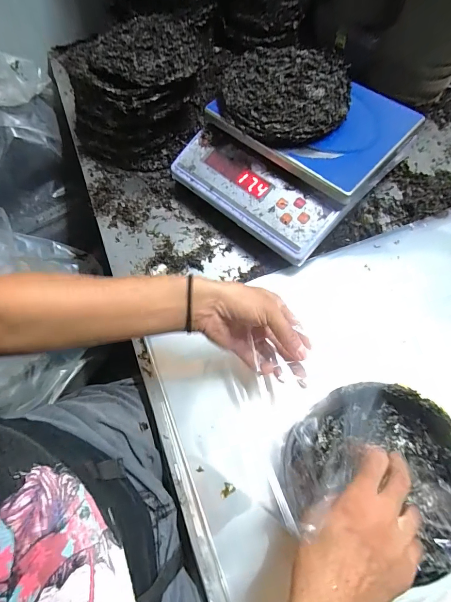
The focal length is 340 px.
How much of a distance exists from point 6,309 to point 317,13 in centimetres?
85.1

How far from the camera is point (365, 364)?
1.595ft

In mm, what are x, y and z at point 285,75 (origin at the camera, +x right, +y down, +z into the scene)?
(94, -348, 529)

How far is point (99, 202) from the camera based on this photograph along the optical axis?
0.60 metres

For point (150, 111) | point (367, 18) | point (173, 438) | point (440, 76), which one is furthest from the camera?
point (367, 18)

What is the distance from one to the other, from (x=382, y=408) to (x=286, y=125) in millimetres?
391

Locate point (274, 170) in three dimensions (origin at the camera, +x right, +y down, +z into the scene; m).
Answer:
(0.075, -0.198, 0.517)

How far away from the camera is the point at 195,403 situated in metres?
0.48

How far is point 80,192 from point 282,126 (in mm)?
614

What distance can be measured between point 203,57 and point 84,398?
568 millimetres

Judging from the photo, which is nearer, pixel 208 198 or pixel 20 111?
pixel 208 198

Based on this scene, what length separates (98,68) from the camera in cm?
55.4

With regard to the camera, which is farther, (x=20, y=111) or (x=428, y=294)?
(x=20, y=111)

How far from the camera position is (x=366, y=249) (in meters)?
0.53

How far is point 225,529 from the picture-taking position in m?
0.42

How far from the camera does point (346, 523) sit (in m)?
0.28

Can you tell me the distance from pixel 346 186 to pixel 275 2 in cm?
52.8

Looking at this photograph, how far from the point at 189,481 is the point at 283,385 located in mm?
177

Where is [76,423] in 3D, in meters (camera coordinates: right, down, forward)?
(-0.194, 0.159, 0.444)

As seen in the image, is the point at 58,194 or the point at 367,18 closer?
the point at 367,18

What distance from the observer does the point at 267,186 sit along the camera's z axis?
520 millimetres

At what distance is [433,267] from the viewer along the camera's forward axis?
51.6cm

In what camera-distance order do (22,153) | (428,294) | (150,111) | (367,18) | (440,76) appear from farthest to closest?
(22,153) > (367,18) > (440,76) > (150,111) > (428,294)
